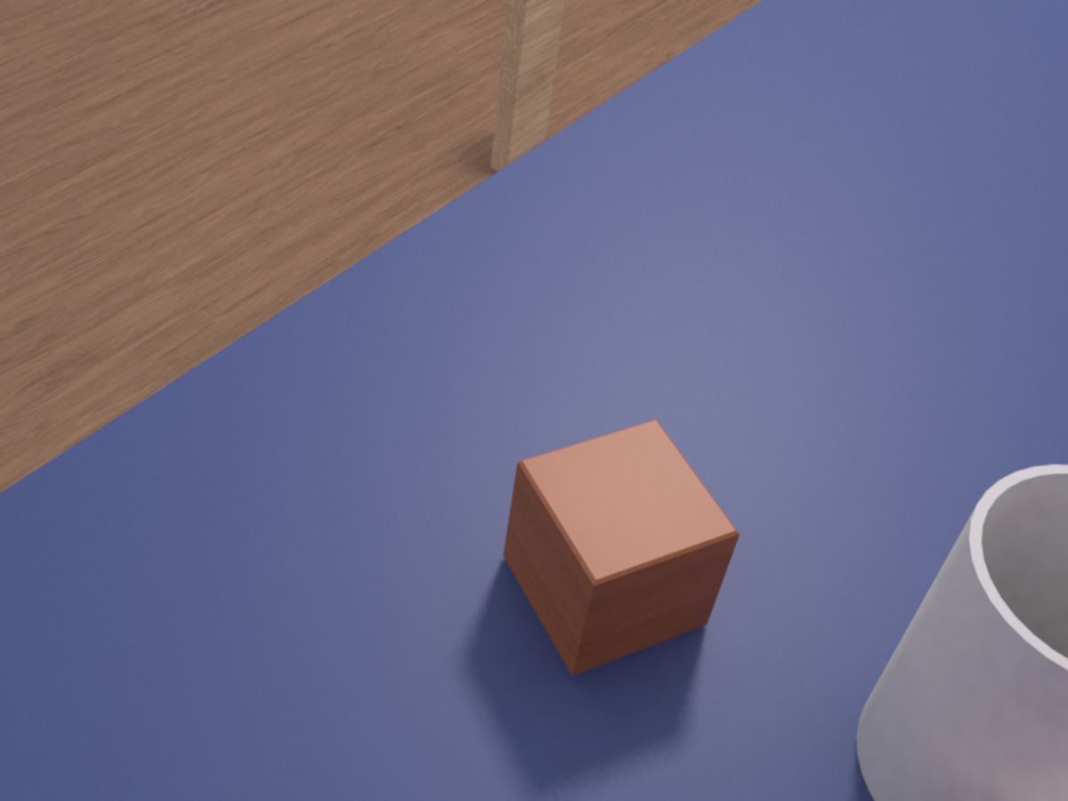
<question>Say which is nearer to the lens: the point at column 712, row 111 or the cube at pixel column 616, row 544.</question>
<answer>the cube at pixel column 616, row 544</answer>
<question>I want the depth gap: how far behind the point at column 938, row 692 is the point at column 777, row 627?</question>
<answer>7.9 cm</answer>
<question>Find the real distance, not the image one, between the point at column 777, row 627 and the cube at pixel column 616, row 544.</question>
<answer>7.8 cm</answer>
